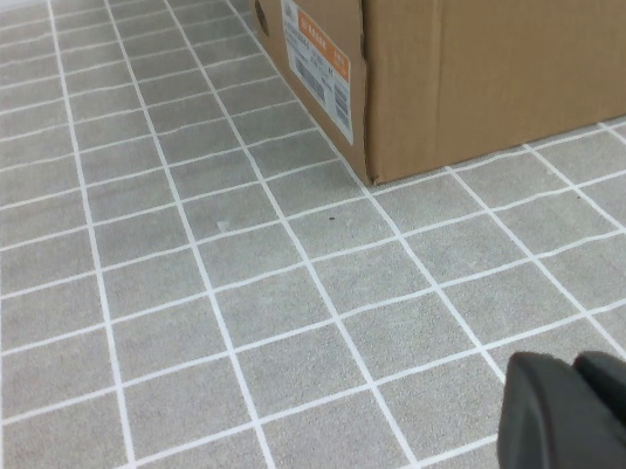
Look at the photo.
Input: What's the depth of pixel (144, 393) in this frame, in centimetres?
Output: 29.1 centimetres
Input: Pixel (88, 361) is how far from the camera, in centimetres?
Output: 30.7 centimetres
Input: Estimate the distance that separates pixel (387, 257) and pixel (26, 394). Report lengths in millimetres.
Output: 174 millimetres
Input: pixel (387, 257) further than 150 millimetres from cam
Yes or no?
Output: Yes
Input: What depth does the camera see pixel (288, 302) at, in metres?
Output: 0.326 metres
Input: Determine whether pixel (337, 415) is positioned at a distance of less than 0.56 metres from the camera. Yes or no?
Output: Yes
